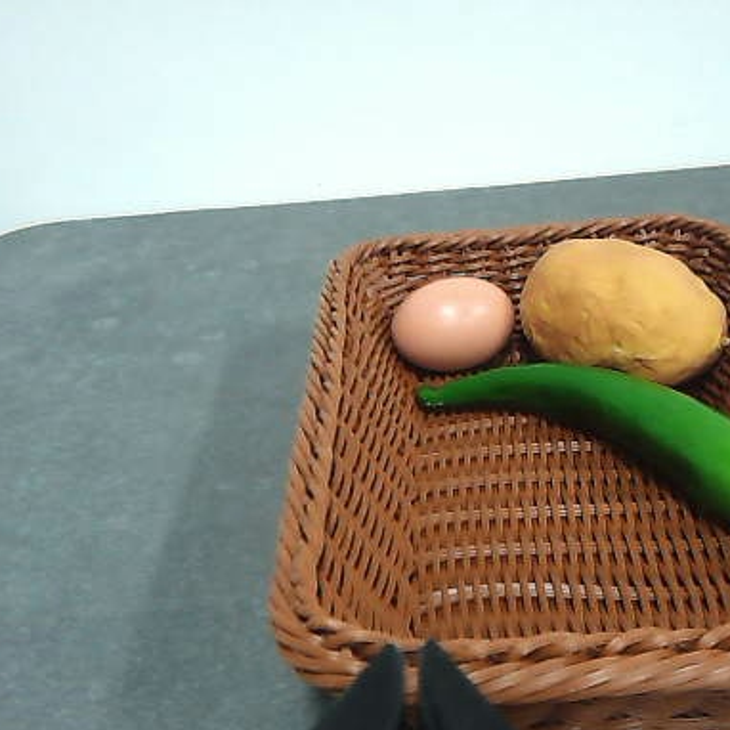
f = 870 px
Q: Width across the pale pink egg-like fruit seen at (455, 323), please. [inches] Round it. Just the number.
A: 2
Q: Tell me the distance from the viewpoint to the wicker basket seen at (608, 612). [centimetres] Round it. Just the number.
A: 28
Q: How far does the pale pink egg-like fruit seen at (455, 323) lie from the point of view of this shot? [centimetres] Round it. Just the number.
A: 40
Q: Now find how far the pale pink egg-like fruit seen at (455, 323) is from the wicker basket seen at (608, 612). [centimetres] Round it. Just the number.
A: 17
